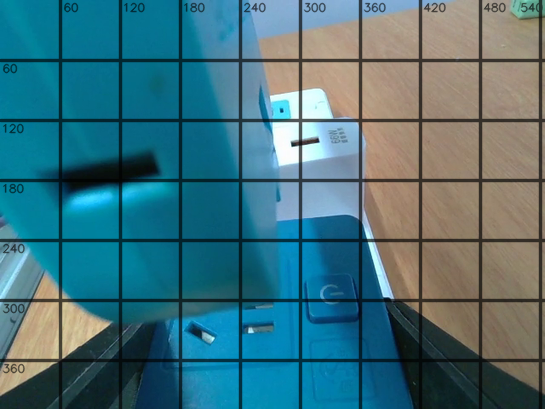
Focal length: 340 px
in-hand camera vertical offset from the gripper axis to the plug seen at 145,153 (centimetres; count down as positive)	-6.0
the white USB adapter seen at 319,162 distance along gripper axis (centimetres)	6.2
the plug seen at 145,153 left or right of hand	left
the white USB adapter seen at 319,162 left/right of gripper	right
